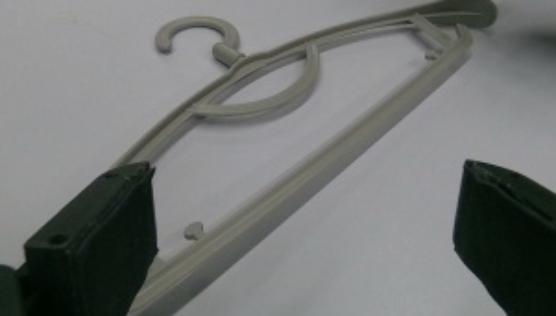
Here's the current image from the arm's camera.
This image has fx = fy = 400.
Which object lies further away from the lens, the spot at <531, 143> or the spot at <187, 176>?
the spot at <531, 143>

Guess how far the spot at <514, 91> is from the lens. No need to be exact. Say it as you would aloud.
twelve inches

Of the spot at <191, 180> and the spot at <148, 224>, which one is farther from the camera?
the spot at <191, 180>

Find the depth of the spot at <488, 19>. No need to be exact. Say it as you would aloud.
fifteen inches

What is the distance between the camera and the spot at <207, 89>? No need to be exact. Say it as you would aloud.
eleven inches

